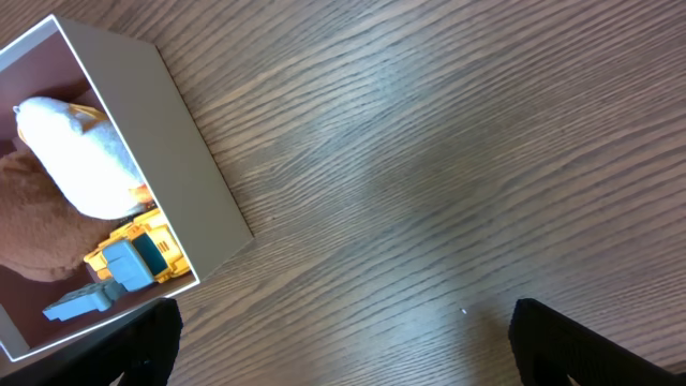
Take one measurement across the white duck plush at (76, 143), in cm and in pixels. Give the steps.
Physical span ≈ 11.2 cm
Endpoints: (40, 96), (130, 214)
Span in the image = √((130 − 40)² + (214 − 96)²) = 148 px
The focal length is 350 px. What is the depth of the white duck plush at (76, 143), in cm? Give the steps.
Depth = focal length × physical span / span in the image = 350 × 11.2 / 148 = 26.5 cm
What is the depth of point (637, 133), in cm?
25.0
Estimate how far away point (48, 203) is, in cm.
26.6
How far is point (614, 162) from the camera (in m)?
0.256
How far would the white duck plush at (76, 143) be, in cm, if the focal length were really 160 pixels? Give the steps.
Depth = focal length × physical span / span in the image = 160 × 11.2 / 148 = 12.1 cm
